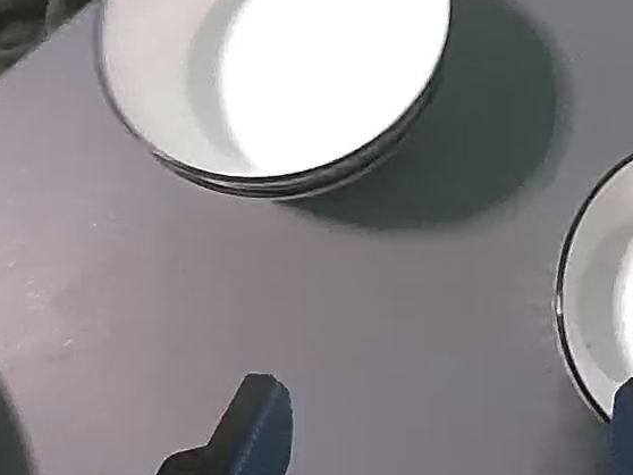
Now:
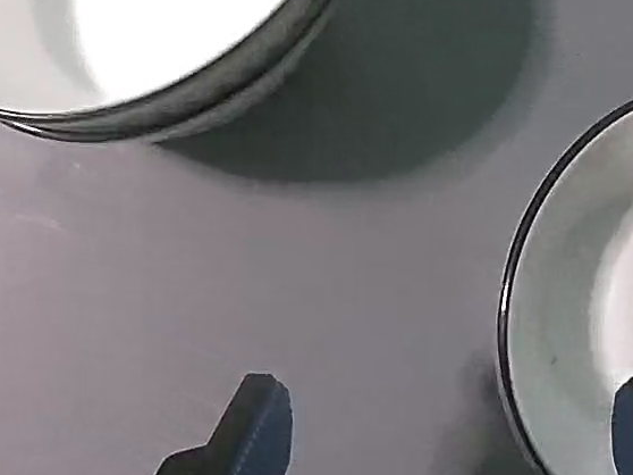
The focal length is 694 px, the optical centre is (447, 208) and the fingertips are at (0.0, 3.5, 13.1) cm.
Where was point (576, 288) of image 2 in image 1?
[605, 302]
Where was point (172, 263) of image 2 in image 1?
[299, 291]
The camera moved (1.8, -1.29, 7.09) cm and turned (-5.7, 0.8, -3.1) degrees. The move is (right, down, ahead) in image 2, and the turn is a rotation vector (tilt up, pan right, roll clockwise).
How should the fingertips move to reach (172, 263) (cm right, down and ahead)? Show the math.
In image 1: (299, 291)
Lens distortion: too large to triangulate
Estimated depth ~ 18.7 cm
Right of the camera ~ -7.8 cm
Down from the camera ~ 1.6 cm
From the fingertips = (right, down, depth) - fingertips = (-7.8, 1.6, 18.7) - (0.0, 3.5, 13.1) = (-7.8, -1.9, 5.6) cm
If I closed now, would that point be between the fingertips? no
